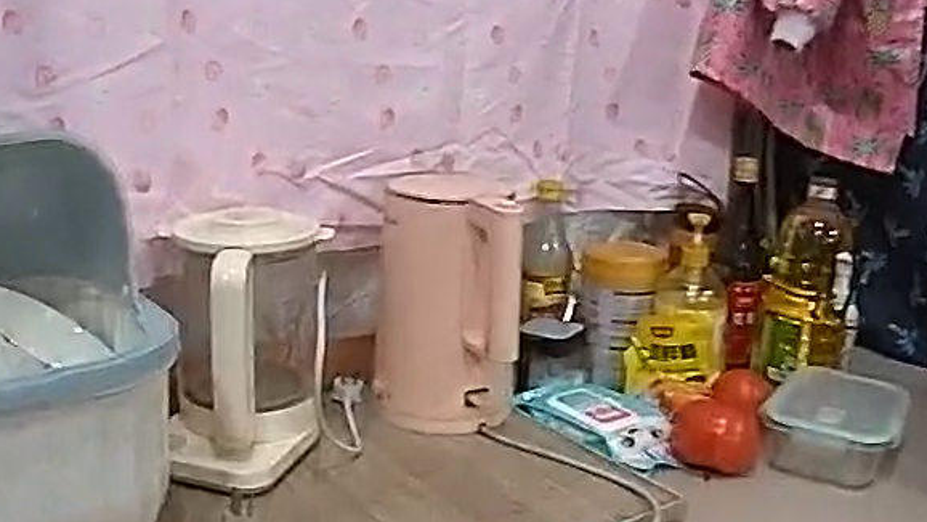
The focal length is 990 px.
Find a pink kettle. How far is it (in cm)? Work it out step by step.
Position in the image: (441, 323)
Endpoints: (381, 300), (519, 307)
Apparent span = sqrt((519 - 381)^2 + (307 - 300)^2) = 138 px
True span ≈ 13.9 cm
Depth = focal length * true span / apparent span = 990 * 13.9 / 138 = 99.7 cm
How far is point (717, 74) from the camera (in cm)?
118.4
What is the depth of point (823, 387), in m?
1.088
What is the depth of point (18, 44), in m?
0.722
